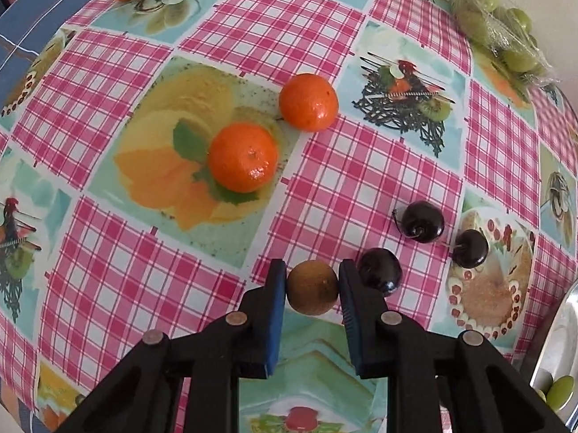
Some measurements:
The small orange @ (306, 100) narrower than 2.2 cm?
a) No
b) Yes
a)
Toward the green fruit @ (433, 108): must the small orange @ (306, 100) shift left or right in the frame?
a) right
b) left
a)
